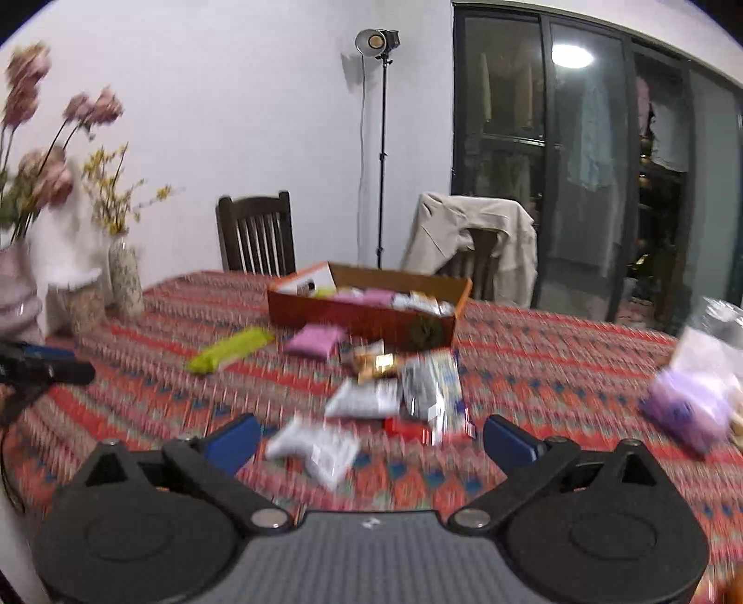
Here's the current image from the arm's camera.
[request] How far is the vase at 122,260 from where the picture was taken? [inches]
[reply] 23.2 inches
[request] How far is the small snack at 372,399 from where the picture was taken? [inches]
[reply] 15.3 inches
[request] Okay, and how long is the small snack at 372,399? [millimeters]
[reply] 83 millimeters
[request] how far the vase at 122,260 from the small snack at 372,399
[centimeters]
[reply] 62.5 centimeters
